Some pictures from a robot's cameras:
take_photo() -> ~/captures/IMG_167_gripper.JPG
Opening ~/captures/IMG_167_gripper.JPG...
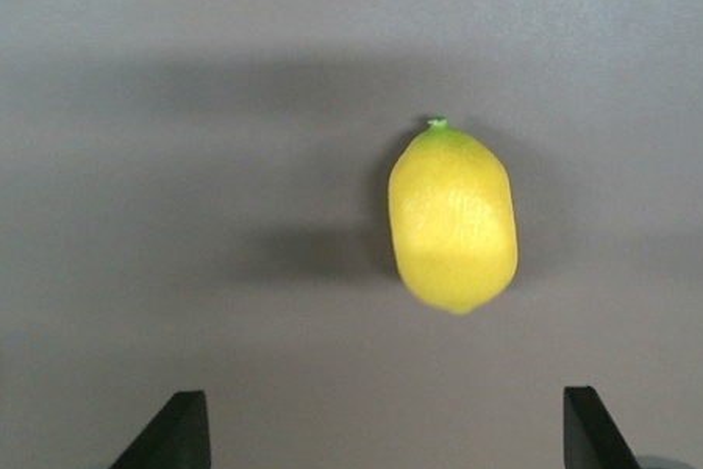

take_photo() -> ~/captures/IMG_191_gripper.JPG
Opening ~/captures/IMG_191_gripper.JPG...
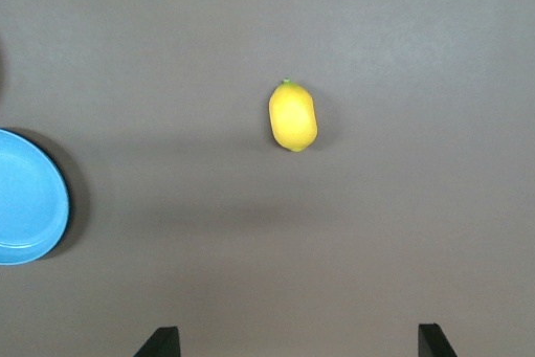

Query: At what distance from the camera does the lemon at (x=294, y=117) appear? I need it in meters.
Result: 0.498m
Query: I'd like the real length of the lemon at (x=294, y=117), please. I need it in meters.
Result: 0.092m
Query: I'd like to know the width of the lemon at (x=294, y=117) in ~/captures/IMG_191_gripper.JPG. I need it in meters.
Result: 0.060m
